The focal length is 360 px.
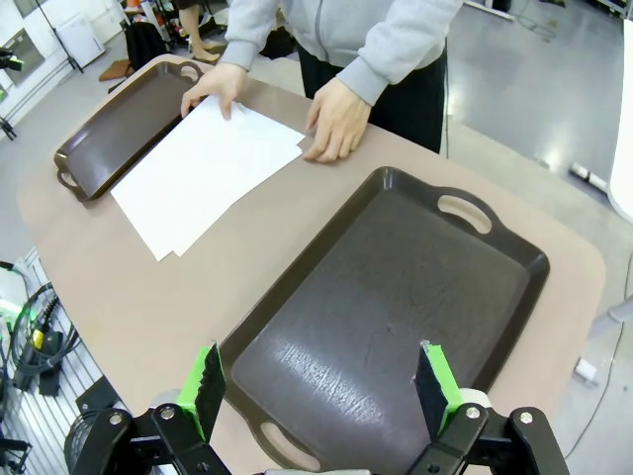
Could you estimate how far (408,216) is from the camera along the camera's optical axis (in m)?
0.50

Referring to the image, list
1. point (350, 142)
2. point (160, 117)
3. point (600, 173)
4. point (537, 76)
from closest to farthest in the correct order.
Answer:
1. point (350, 142)
2. point (160, 117)
3. point (600, 173)
4. point (537, 76)

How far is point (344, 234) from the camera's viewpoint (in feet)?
1.63

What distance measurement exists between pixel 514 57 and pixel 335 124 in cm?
243.3

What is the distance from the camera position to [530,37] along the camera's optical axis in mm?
2208

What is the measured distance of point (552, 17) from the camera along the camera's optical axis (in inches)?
92.75

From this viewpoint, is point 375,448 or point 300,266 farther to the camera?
point 300,266

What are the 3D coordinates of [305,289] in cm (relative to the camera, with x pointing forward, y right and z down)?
(46.7, -1.8, 5.4)

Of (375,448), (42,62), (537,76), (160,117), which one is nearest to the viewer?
(375,448)

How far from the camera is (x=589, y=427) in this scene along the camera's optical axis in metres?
0.96

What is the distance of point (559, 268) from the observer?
1.406 feet

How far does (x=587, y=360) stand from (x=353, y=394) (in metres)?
1.27

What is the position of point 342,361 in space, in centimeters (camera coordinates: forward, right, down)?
(41.5, 2.9, 13.6)

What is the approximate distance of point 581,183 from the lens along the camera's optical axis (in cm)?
152.0

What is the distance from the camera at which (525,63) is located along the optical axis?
80.35 inches

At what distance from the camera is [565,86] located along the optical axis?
189.4 centimetres

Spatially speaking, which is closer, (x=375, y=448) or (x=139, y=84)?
(x=375, y=448)

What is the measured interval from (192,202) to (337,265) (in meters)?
0.28

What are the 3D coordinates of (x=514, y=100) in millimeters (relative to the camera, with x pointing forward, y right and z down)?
(1861, 1222, -923)

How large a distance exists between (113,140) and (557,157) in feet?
6.63

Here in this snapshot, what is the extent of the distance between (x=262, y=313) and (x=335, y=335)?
97 mm

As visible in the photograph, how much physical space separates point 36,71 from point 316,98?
4270 millimetres

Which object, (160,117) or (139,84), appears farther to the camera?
(139,84)
